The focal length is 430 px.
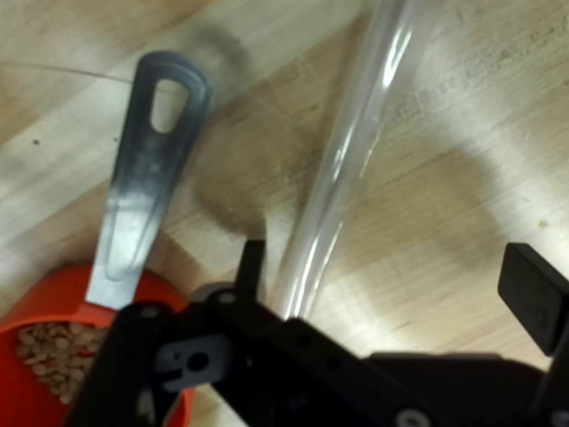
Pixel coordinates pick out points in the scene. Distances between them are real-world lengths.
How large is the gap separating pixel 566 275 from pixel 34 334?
0.209 meters

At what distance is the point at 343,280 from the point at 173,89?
0.093 m

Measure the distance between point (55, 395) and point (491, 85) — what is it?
20.1 centimetres

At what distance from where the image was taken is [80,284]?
14.6 cm

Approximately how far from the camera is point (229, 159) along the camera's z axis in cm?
15.0

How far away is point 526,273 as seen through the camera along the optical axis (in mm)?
140

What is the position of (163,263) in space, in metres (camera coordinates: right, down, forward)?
(-0.046, 0.019, 0.167)

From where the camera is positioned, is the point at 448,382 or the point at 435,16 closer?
the point at 448,382

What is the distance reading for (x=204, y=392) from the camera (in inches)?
7.64

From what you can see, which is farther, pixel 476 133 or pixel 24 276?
pixel 24 276

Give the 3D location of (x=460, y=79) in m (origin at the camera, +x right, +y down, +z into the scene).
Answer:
(0.058, -0.044, 0.139)

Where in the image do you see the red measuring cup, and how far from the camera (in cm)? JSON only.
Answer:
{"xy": [60, 287], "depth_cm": 14.8}

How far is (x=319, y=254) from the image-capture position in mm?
165

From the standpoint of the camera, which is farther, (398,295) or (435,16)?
(398,295)

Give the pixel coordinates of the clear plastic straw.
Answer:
(341, 178)

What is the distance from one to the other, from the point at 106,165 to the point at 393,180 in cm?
9.9

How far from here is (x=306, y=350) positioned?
0.088 metres

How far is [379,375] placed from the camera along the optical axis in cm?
7.9

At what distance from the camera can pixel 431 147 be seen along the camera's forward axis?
14.9cm
